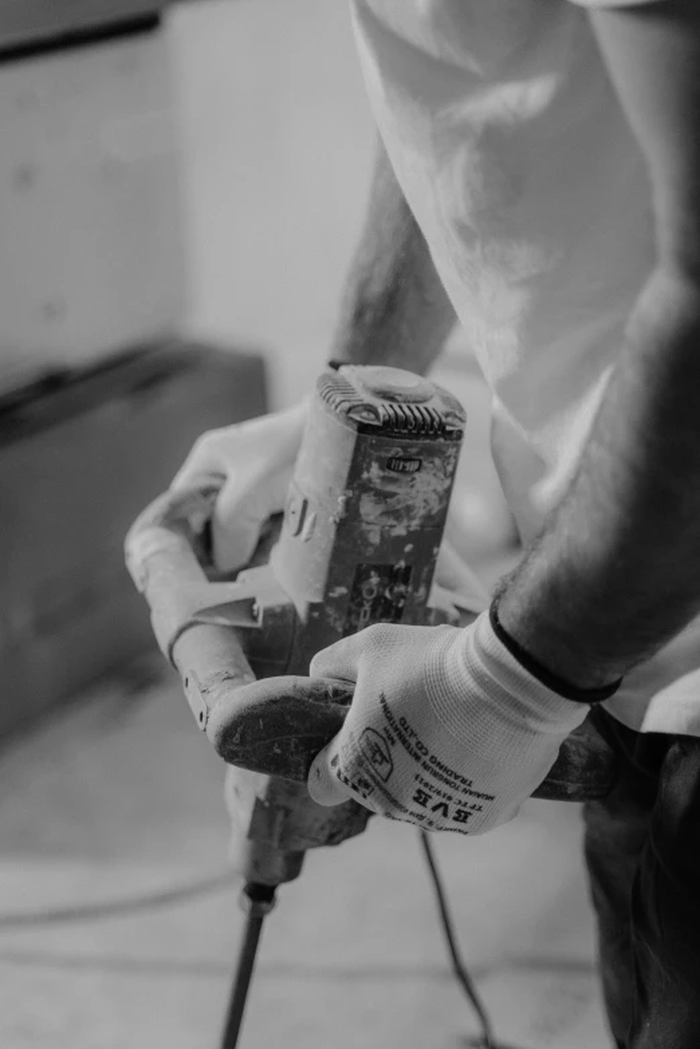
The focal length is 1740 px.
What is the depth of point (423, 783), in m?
1.00
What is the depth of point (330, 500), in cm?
109.9
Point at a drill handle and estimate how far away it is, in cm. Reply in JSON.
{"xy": [319, 717], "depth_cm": 101.0}
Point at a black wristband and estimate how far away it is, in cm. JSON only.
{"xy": [543, 671], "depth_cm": 94.9}
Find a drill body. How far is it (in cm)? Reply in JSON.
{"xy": [343, 572], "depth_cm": 110.8}
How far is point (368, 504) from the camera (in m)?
1.09
